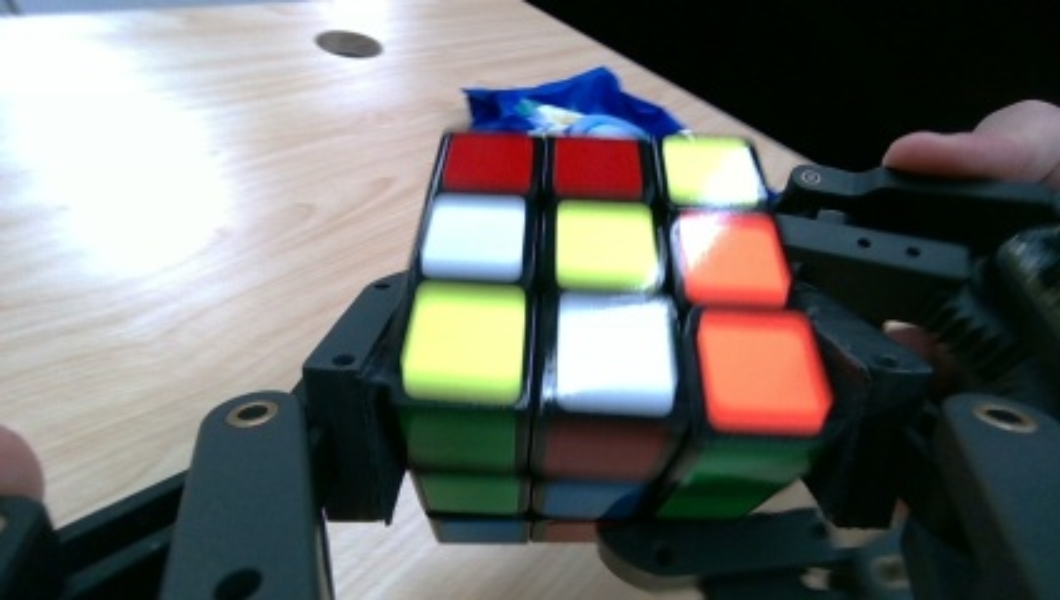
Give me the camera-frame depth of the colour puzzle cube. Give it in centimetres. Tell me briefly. The colour puzzle cube sits 6.5 cm from the camera.
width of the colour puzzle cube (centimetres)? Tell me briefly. The colour puzzle cube measures 5.5 cm across.
